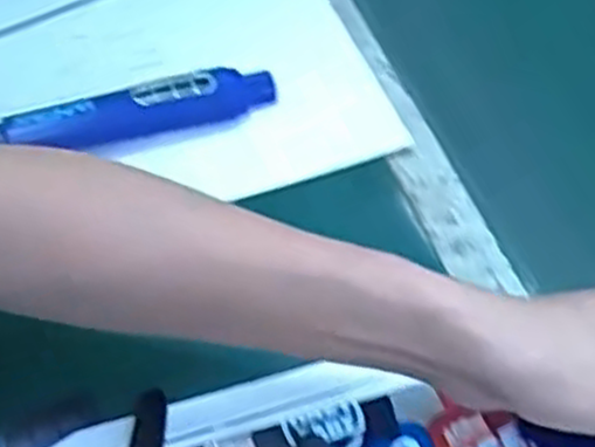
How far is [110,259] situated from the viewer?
1.177 ft

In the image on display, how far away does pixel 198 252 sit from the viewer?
1.193 ft

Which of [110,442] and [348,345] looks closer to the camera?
[348,345]

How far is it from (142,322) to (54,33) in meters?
0.28

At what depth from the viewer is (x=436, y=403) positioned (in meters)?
0.47

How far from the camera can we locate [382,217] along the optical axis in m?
0.54

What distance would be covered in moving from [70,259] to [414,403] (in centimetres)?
20.0

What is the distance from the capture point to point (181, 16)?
0.62 meters

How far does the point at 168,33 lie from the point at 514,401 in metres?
0.36

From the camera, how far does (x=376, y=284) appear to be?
0.37m

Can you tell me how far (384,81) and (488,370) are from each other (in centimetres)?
26.3

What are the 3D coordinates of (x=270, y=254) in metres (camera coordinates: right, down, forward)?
(-0.011, 0.012, 0.369)

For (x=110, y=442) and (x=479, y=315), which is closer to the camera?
(x=479, y=315)

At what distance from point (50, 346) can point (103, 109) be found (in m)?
0.14

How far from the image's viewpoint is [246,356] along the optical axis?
1.568ft

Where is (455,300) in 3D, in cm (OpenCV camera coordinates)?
(6.3, 3.1, 37.6)

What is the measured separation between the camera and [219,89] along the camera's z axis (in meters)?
0.54

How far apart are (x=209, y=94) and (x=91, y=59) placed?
0.376ft

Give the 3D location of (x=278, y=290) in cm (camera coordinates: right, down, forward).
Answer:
(-0.8, 2.7, 37.2)

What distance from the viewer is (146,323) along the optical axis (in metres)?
0.38
